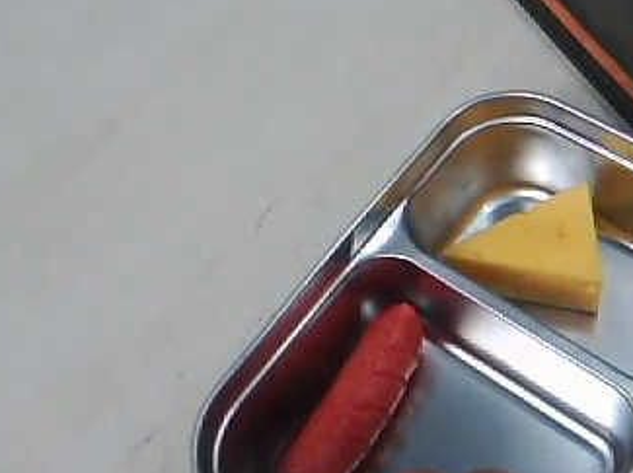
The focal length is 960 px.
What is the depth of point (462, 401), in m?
0.42
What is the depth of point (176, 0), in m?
0.56
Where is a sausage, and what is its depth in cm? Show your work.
Pixel: (353, 405)
Edge pixels: (328, 388), (386, 427)
Apparent span = √((386 - 328)² + (427 - 388)²) = 70 px
Physical span ≈ 3.0 cm
Depth = focal length · physical span / apparent span = 960 · 3.0 / 70 = 41.1 cm
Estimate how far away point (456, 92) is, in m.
0.50
